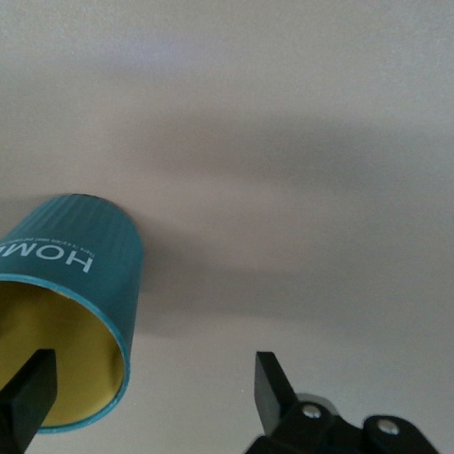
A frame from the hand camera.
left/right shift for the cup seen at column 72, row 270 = left by 1.3 in
